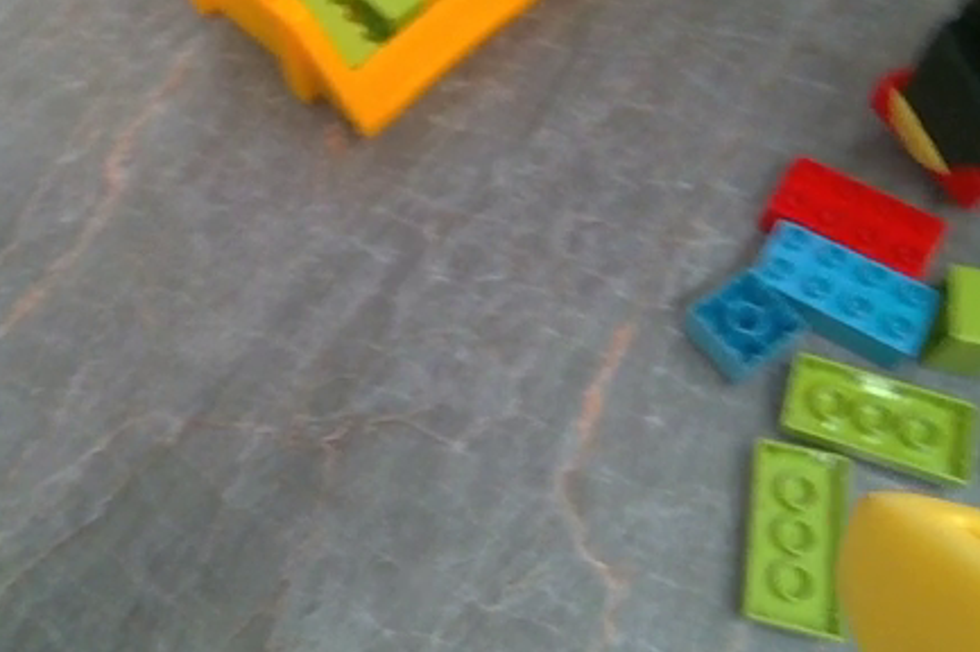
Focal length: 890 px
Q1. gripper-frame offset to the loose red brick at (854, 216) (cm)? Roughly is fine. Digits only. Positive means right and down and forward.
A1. [19, 9, 26]

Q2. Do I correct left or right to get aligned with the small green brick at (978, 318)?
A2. right

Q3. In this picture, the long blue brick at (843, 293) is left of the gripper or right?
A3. right

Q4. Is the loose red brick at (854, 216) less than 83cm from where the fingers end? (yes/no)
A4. Yes

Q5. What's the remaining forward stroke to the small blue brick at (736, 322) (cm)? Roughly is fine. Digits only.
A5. 23

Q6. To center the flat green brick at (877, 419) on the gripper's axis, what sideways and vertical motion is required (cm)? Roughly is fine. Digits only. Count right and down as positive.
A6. [18, 15]

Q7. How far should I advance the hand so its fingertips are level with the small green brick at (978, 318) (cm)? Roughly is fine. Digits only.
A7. 21

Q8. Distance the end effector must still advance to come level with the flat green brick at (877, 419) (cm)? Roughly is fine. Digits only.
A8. 20

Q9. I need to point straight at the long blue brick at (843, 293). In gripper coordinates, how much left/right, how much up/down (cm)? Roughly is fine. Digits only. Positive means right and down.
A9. [18, 12]

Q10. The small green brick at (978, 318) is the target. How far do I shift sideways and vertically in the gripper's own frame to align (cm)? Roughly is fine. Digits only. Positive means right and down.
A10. [22, 11]

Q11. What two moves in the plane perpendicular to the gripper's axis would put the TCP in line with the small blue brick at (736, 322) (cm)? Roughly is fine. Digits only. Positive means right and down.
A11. [14, 13]

